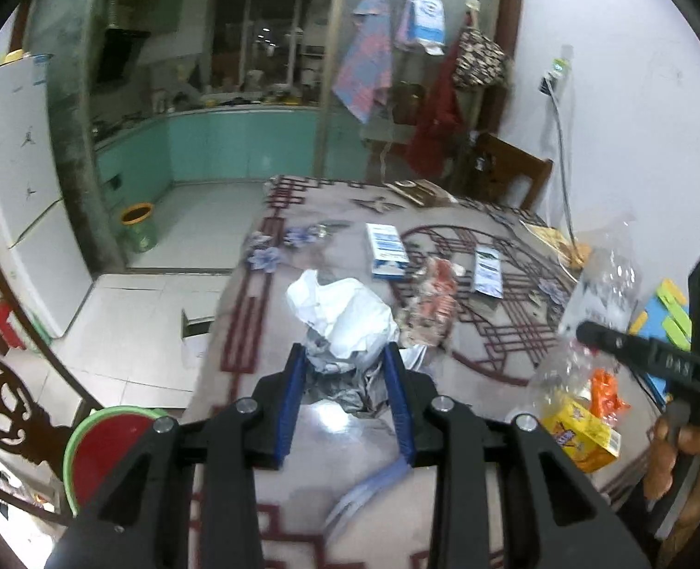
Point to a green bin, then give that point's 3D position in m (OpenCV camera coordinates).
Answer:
[138, 227], at (-1.356, -0.356, 1.427)

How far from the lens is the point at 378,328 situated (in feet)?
0.393

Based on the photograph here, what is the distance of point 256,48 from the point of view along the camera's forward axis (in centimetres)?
205.6

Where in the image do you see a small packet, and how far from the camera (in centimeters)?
[487, 269], 44.7 centimeters

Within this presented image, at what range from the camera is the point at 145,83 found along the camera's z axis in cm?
184.3

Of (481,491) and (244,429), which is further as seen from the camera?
(244,429)

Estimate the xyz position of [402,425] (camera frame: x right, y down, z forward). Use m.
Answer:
(0.016, 0.044, 0.080)

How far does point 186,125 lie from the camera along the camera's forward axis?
2.001m

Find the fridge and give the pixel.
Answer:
[20,197]

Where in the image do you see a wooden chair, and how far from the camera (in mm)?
(510,174), 925 mm

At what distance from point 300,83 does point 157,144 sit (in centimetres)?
153.0

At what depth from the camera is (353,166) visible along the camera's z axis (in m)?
1.259

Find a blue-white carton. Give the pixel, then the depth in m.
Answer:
(387,250), 0.443 m

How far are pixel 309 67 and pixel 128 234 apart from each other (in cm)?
229.7

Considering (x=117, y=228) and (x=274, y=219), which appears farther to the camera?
(x=117, y=228)

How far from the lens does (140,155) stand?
5.307ft

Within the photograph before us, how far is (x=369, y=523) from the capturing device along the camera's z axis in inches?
7.30

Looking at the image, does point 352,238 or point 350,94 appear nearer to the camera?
point 352,238

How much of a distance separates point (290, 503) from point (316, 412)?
0.328 ft

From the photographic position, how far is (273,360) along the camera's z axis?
30.9 centimetres

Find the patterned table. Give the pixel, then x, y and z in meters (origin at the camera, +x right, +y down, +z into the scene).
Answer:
[487,359], at (0.187, 0.103, 0.347)

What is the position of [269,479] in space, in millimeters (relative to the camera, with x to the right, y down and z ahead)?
(-73, 177, 208)

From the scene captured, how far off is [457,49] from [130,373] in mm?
1907
